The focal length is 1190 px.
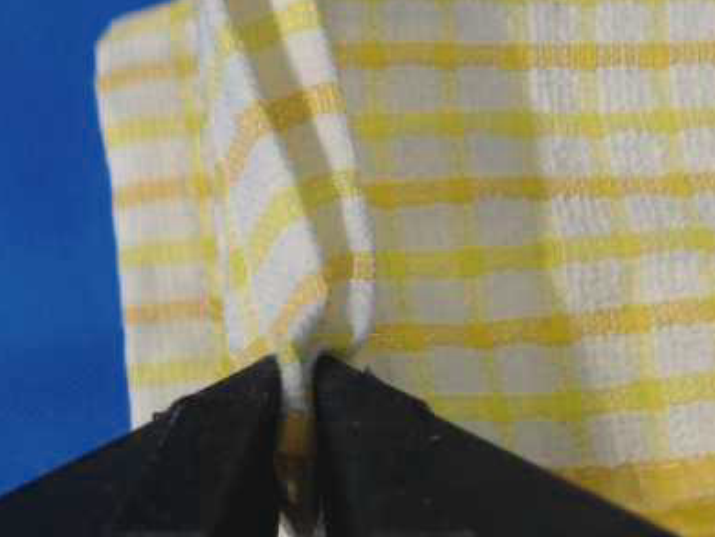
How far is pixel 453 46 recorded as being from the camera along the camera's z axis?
0.23 metres

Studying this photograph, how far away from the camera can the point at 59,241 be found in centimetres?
24.7

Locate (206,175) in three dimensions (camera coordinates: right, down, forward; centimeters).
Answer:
(-2.9, -1.8, 23.3)

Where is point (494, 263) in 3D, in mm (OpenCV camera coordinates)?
(25, -1, 219)

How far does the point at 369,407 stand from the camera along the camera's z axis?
126 millimetres

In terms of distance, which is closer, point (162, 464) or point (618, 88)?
point (162, 464)

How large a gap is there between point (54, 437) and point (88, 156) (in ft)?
0.20

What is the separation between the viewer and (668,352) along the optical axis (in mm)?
210

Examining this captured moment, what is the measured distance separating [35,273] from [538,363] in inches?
4.15

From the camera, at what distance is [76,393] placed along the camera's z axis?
23.5 cm

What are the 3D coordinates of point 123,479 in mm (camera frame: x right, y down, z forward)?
(-20, 18, 101)

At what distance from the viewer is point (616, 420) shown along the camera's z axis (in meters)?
0.21

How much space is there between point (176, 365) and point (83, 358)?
28 mm

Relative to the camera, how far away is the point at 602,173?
22.6 cm

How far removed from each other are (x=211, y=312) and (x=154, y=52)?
59 mm

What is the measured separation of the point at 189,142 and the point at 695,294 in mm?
100

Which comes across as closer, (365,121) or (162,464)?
(162,464)

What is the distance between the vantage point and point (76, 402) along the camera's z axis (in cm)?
23.5

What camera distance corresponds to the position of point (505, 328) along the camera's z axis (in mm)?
214
